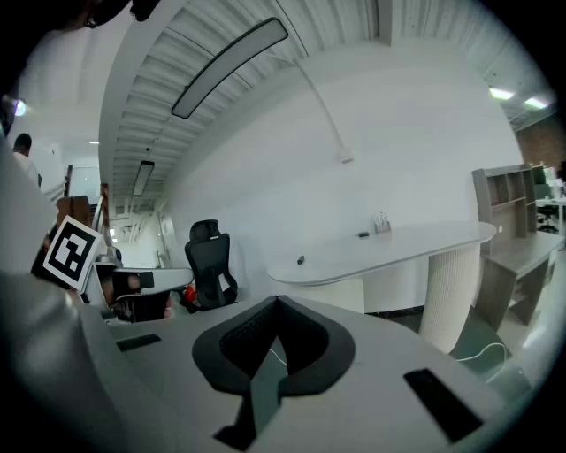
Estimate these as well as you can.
**Question:** Find the distance between the spot at pixel [227, 260] and the spot at pixel [401, 180]. In m, please.
**Answer:** 1.632 m.

**Question:** Depth reading at the spot at pixel [375, 127] (m)?
**Answer:** 0.695 m.

**Question:** Determine the distance from the spot at pixel [375, 127] to the spot at pixel [364, 194]. In m, please.
**Answer:** 0.496 m.

**Question:** For this image, determine the depth of the spot at pixel [195, 163]. In m, please.
**Answer:** 1.686 m.

**Question:** How far back from the lens is the spot at pixel [202, 171] (m)?
**Answer:** 1.597 m.

